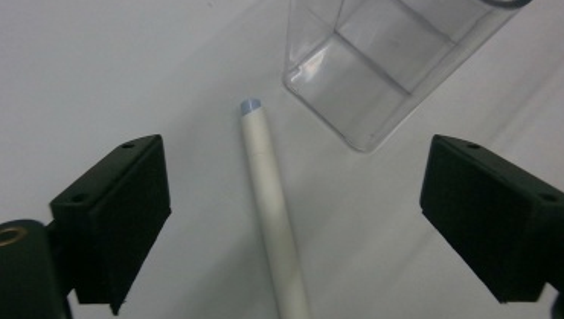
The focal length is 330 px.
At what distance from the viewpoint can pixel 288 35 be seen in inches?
7.26

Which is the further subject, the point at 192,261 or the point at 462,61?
the point at 462,61

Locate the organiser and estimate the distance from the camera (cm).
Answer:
[398, 54], 18.4 cm

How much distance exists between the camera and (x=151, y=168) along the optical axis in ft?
0.30

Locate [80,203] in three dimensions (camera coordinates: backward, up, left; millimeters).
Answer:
(-65, -9, 41)

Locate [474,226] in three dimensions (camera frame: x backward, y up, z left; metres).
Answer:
(-0.082, -0.016, -0.047)

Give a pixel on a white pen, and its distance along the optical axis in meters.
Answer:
(275,220), 0.144 meters

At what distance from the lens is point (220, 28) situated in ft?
0.60

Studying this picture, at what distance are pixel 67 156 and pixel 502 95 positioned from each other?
227mm

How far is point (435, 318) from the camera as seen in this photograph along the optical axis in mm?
146

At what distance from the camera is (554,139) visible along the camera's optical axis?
173 millimetres

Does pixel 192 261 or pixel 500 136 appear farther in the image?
pixel 500 136

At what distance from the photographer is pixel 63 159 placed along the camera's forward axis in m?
0.16

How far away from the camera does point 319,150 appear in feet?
0.55

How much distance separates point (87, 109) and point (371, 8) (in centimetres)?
16.5

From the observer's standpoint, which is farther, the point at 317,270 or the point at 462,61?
the point at 462,61

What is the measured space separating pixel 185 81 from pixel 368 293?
138 millimetres

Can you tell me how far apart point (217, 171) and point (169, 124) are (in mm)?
35

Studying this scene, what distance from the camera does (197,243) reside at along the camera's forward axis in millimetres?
151
